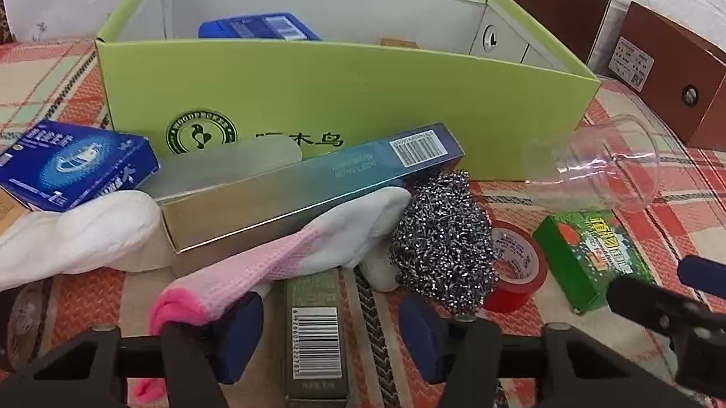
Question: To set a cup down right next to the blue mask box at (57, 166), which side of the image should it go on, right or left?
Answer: left

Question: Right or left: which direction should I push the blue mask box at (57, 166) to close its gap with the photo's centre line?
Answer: right

